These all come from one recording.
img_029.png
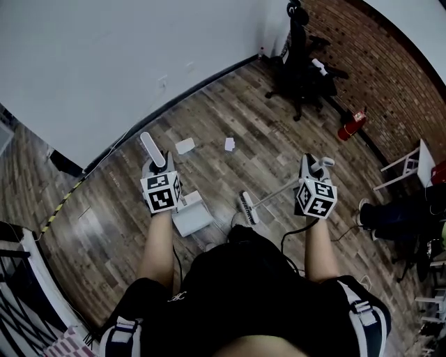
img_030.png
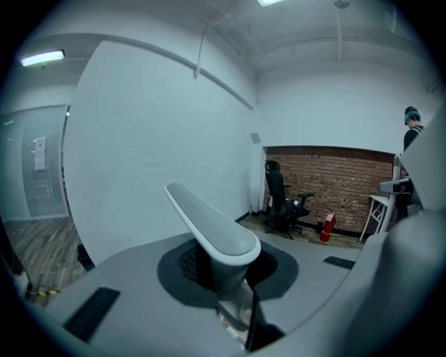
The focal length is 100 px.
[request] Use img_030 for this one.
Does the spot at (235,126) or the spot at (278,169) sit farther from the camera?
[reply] The spot at (235,126)
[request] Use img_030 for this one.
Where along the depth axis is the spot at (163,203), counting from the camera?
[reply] Approximately 83.8 centimetres
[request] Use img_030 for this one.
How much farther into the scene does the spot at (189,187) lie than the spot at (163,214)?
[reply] Approximately 18.0 centimetres
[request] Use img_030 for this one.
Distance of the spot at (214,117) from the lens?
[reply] Approximately 114.2 centimetres
